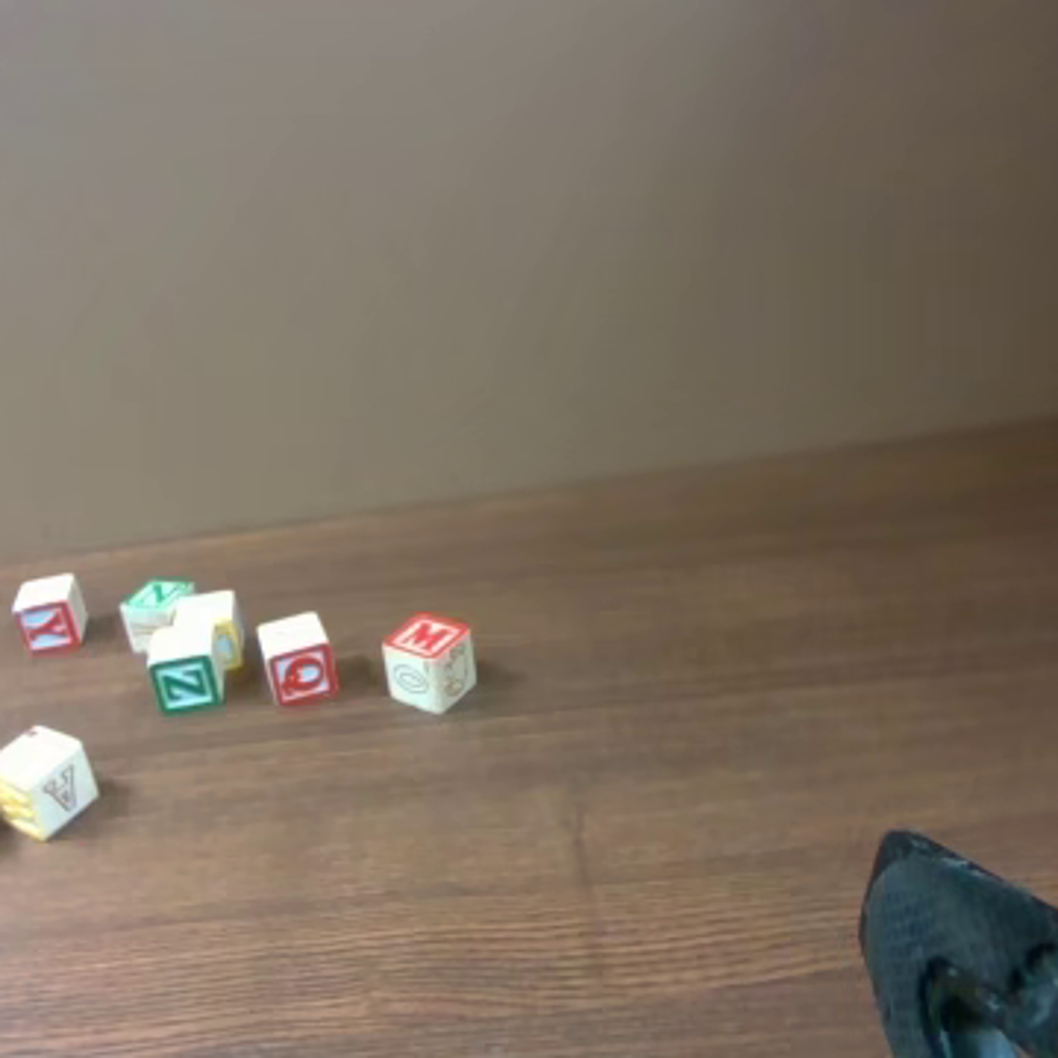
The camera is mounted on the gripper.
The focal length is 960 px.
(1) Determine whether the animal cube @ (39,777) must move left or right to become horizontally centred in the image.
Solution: right
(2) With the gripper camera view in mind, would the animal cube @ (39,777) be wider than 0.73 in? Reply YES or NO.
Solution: YES
